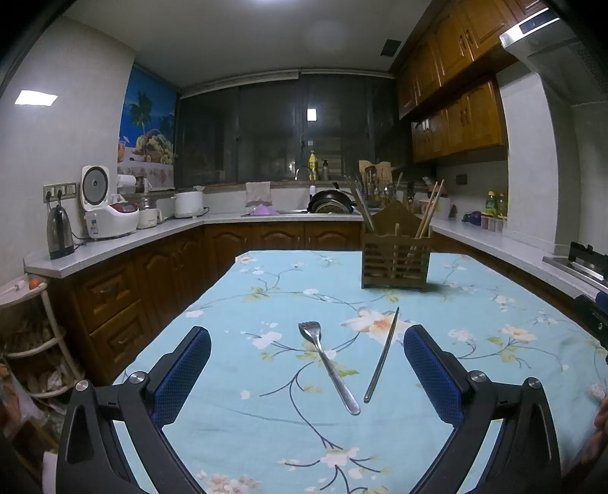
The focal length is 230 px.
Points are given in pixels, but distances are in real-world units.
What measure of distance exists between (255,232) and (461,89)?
1646mm

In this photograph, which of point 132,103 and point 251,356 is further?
point 132,103

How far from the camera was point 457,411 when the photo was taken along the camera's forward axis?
0.188 feet

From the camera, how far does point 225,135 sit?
6.538 feet

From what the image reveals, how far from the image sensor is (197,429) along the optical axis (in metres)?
0.181

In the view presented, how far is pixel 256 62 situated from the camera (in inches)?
59.85

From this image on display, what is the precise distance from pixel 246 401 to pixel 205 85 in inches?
101.82

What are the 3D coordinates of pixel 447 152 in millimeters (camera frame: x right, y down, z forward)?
(1025, -749, 1359)

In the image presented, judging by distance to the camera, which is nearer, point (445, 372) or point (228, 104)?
point (445, 372)

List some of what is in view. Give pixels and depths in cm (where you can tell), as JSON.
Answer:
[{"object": "wire rack", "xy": [34, 342]}, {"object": "dark metal chopstick", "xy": [382, 356], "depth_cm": 29.2}, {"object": "floral blue tablecloth", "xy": [266, 426], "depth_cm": 19.5}, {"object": "kettle", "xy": [60, 232]}, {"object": "metal fork", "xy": [329, 367], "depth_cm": 28.4}, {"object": "wok", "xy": [328, 195], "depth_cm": 169.7}]

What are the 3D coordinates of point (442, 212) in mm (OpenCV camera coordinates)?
(1075, -348, 1611)

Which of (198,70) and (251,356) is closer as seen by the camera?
(251,356)

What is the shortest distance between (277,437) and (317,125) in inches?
87.61

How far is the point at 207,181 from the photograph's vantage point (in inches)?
82.44

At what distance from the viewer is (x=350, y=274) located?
606 millimetres

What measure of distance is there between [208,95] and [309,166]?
131.3 cm

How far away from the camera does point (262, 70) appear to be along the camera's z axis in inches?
66.26

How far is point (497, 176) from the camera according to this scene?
1.122 metres
